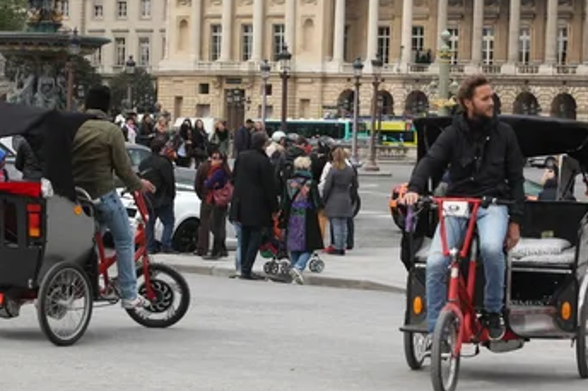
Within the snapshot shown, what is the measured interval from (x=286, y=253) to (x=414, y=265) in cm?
1288

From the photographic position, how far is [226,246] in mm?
29389

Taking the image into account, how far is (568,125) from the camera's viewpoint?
46.1ft

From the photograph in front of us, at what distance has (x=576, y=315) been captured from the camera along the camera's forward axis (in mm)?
13317

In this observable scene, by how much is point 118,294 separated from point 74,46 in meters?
40.8

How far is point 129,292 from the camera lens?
1550 cm

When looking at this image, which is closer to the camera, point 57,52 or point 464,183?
point 464,183

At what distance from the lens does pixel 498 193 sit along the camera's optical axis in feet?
41.9

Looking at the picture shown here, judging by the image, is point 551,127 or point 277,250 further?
point 277,250

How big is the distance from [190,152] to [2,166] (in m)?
17.7

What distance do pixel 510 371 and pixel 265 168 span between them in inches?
411

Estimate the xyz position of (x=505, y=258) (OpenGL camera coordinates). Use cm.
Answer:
(139, -42, -1282)

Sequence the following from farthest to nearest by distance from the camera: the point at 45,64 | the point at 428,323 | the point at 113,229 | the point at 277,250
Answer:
the point at 45,64 > the point at 277,250 > the point at 113,229 > the point at 428,323

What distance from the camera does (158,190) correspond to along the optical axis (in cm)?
2698

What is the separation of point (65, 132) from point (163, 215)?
43.4 feet

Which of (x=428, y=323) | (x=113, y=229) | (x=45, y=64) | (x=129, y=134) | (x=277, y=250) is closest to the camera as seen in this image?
(x=428, y=323)

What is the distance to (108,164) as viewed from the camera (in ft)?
49.6

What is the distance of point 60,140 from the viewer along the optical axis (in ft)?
48.0

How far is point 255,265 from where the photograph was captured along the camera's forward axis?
27783mm

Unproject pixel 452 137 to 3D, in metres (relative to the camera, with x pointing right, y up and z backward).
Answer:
(1.05, 0.38, -12.83)

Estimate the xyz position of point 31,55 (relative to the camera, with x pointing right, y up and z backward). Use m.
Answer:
(-7.88, 4.21, -58.18)

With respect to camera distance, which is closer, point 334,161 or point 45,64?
point 334,161

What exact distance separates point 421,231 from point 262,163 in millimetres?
10773
